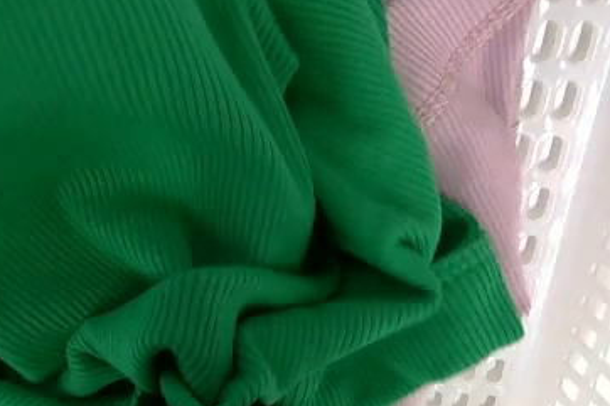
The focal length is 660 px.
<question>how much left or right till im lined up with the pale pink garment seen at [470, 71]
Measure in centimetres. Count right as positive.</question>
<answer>5.4</answer>
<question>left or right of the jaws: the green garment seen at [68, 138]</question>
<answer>left</answer>
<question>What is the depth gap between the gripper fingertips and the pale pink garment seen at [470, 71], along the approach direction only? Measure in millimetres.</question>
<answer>44</answer>
